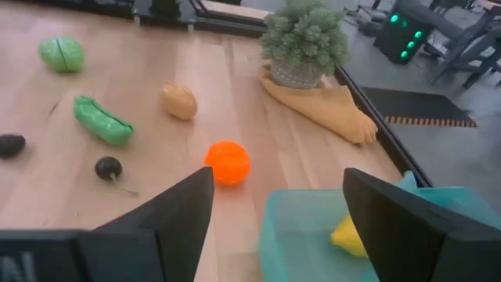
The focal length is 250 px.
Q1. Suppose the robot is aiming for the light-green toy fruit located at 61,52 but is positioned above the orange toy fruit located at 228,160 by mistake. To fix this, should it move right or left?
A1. left

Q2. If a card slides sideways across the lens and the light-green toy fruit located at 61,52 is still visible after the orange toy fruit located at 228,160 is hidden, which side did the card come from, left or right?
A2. right

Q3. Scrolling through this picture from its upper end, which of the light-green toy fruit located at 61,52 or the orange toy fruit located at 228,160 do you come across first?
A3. the light-green toy fruit

